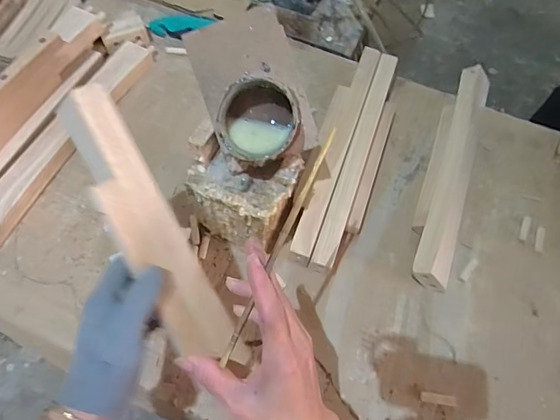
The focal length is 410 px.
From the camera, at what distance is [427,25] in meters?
2.122

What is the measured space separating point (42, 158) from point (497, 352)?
2.208 ft

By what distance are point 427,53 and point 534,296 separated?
1726 millimetres

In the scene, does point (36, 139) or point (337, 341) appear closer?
point (337, 341)

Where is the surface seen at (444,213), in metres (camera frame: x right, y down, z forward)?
(0.227, 0.005, 0.568)

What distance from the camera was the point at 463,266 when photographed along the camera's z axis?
575mm

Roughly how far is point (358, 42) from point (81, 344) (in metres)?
0.683

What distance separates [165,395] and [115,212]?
27.3 cm

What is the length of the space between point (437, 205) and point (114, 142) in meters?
0.438

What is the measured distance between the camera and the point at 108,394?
0.984 ft

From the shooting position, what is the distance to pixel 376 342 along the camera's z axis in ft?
1.719

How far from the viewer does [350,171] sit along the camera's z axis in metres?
0.575

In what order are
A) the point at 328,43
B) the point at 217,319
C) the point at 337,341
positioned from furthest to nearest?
the point at 328,43 → the point at 337,341 → the point at 217,319

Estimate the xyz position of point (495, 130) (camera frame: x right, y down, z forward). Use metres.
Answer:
(0.354, -0.131, 0.678)

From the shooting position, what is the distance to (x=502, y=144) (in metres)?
0.669

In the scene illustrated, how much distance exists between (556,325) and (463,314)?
0.125 m

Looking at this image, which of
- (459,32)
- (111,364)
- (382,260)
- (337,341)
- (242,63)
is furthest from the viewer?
(459,32)

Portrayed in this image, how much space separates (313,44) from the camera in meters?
0.756

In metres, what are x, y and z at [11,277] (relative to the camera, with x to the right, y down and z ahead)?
(-0.355, 0.090, 0.531)

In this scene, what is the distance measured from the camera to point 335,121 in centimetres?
62.8

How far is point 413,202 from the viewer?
61.1 cm

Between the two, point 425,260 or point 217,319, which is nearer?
point 217,319

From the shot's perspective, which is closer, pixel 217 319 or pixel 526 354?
pixel 217 319
